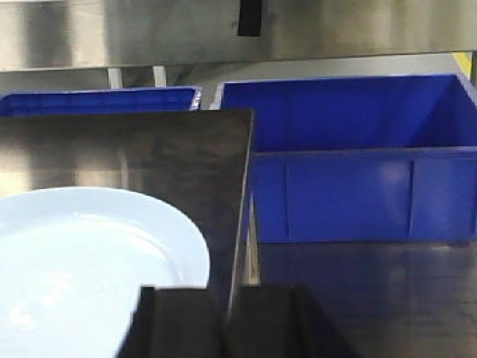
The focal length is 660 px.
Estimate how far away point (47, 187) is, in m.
0.469
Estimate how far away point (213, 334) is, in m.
0.099
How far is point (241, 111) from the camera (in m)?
0.562
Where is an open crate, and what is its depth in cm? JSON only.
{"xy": [370, 158], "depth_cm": 104.5}
